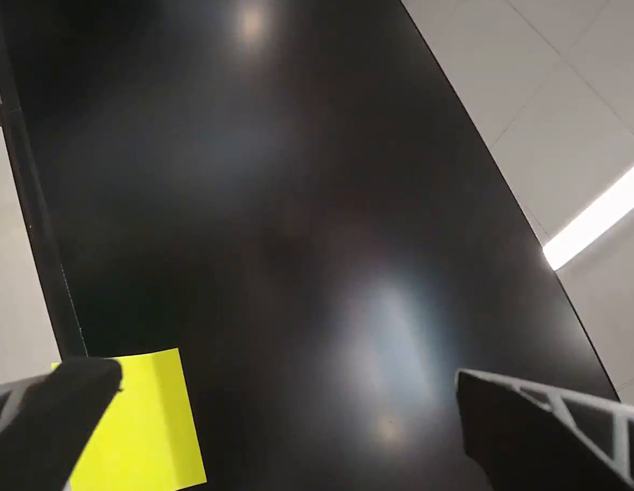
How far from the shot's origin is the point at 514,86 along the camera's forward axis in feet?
7.942

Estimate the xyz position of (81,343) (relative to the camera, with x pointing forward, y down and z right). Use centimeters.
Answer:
(28.7, 5.6, -13.3)

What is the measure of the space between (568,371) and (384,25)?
331 millimetres

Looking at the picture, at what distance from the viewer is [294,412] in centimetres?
31.6

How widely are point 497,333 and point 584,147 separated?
212.8cm

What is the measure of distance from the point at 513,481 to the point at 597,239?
95.68 inches

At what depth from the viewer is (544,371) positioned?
38.3 centimetres

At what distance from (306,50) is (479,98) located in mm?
2403

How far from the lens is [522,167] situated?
2.482 metres

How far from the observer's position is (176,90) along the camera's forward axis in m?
0.373

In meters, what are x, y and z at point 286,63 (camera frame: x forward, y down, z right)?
(0.415, -0.147, -0.023)

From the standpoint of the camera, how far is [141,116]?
35.6 centimetres

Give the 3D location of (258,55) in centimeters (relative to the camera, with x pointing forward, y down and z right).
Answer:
(40.9, -15.2, -4.6)

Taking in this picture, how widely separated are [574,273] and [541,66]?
0.935 metres

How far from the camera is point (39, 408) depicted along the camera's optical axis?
81 millimetres

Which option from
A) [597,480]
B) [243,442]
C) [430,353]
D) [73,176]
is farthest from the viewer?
[430,353]

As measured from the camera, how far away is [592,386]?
15.36 inches

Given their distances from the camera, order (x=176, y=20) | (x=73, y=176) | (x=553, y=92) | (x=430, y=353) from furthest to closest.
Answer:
(x=553, y=92), (x=176, y=20), (x=430, y=353), (x=73, y=176)

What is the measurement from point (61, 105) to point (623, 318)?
2.403m

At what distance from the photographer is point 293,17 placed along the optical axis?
1.432 ft

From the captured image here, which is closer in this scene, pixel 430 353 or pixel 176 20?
pixel 430 353

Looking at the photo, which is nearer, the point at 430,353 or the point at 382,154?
the point at 430,353

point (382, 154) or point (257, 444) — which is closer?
point (257, 444)
